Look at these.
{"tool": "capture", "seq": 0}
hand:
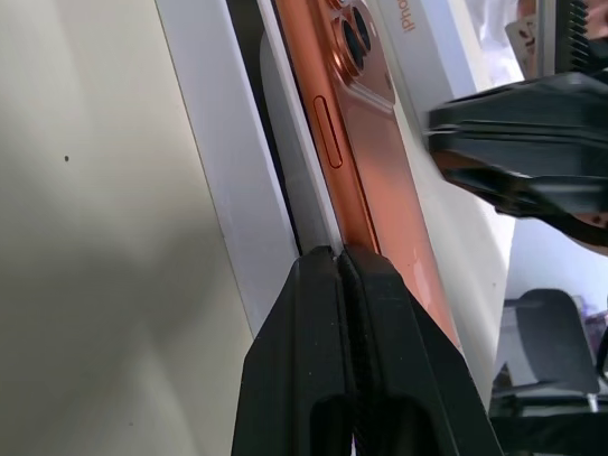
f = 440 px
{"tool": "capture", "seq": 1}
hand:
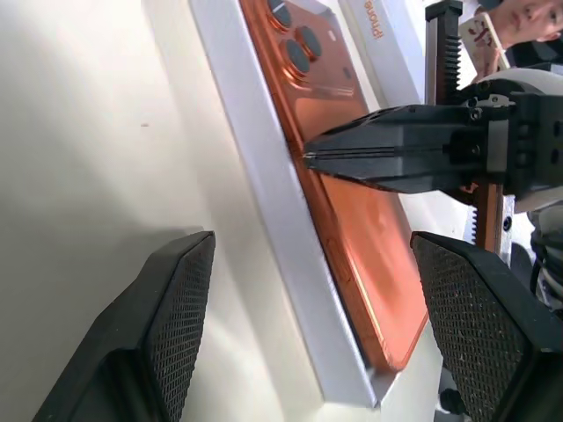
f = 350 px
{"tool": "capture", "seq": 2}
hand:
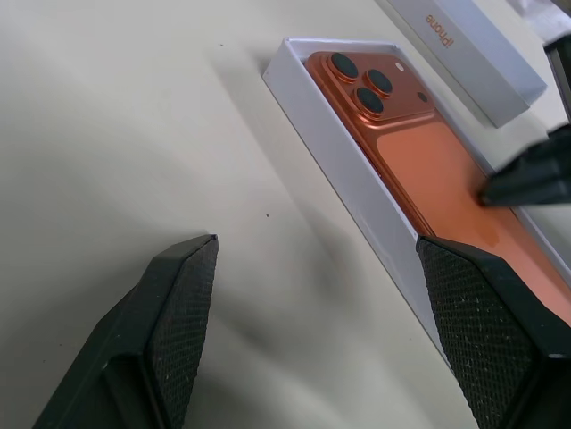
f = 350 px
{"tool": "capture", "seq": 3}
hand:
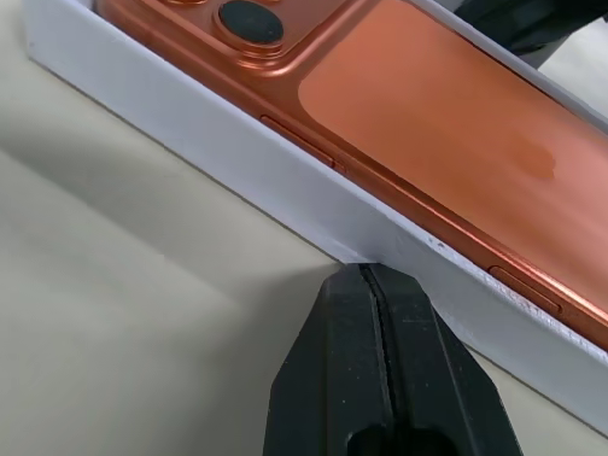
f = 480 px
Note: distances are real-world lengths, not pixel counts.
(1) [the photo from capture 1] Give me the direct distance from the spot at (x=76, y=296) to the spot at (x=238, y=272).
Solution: 0.051 m
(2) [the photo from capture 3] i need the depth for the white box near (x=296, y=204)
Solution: 0.096 m
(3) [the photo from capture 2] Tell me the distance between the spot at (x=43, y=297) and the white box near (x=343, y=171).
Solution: 0.105 m
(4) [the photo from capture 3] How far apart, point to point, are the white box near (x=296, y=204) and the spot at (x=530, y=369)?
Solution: 0.060 m
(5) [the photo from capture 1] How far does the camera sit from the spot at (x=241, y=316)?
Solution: 0.112 m
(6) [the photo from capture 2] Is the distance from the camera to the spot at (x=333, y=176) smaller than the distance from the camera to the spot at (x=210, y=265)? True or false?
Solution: false
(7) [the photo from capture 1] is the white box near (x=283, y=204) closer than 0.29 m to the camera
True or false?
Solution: true
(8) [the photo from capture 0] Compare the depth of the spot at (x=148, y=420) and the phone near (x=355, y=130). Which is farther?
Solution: the phone near (x=355, y=130)
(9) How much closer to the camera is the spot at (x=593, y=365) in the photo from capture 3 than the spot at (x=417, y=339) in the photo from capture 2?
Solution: 0.038 m
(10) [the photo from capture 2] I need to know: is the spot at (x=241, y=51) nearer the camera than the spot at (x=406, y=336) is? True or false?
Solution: false
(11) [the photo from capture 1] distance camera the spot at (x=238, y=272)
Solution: 0.116 m
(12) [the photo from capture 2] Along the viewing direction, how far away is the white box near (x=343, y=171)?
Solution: 0.139 m
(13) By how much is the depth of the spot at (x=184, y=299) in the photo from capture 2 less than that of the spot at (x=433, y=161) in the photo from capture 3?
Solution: 0.024 m
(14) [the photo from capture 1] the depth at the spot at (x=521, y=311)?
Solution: 0.061 m
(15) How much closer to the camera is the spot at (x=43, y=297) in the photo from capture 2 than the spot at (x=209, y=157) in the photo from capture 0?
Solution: 0.033 m
